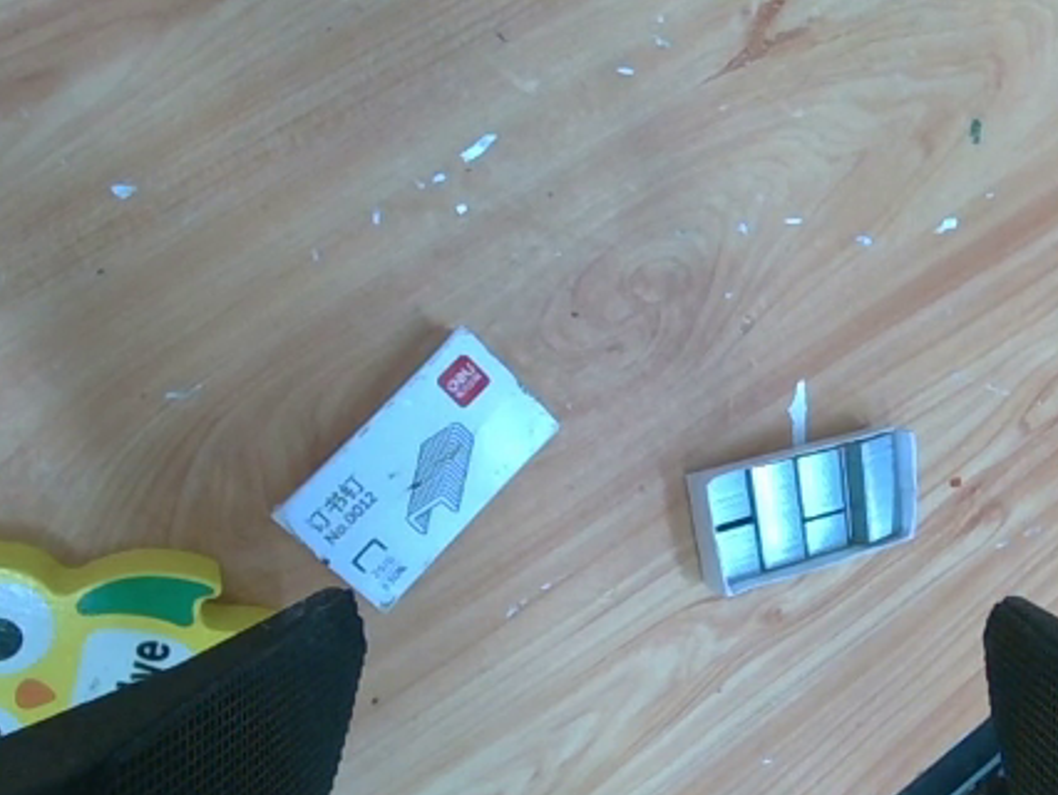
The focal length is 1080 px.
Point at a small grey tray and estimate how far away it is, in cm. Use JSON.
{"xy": [803, 508], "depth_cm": 27.2}
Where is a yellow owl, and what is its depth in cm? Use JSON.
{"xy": [28, 637], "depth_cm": 19.5}
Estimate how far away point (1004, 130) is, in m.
0.285
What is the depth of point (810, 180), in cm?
26.4
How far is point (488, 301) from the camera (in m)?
0.237
